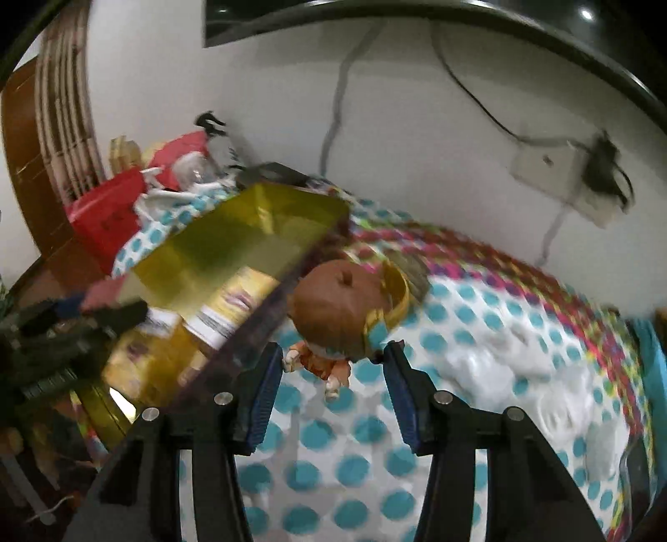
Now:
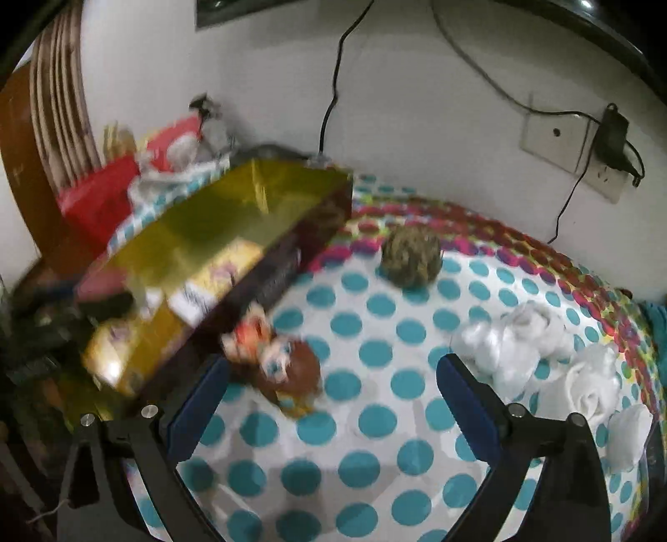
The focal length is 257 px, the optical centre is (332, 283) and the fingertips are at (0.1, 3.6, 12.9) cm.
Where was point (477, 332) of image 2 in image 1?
[458, 353]
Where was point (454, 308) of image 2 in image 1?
[440, 331]
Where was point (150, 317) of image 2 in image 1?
[168, 336]
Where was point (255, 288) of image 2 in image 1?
[265, 312]
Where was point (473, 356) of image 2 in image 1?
[455, 375]
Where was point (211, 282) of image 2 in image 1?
[227, 307]
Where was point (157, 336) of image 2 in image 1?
[176, 354]
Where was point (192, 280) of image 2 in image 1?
[206, 303]
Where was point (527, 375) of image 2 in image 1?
[503, 391]
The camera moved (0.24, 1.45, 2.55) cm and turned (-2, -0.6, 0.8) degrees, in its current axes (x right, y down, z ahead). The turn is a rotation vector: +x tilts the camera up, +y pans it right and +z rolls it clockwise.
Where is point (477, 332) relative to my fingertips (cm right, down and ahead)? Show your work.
Match in image 1: (458, 353)
Lens distortion: too large to triangulate
Estimated depth ≈ 16.0 cm
Right of the camera ≈ 10.3 cm
Down from the camera ≈ 3.5 cm
From the fingertips = (right, down, depth) - fingertips = (10.3, 3.5, 16.0) - (0.1, 3.6, 12.9) = (10.2, -0.1, 3.1) cm
Would closing now pinch that exact spot? no
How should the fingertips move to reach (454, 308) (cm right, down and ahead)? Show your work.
Match in image 1: (440, 331)
Lens distortion: too large to triangulate
Estimated depth ≈ 20.5 cm
Right of the camera ≈ 10.5 cm
Down from the camera ≈ 2.2 cm
From the fingertips = (right, down, depth) - fingertips = (10.5, 2.2, 20.5) - (0.1, 3.6, 12.9) = (10.4, -1.4, 7.6) cm
Would closing now pinch that exact spot? no
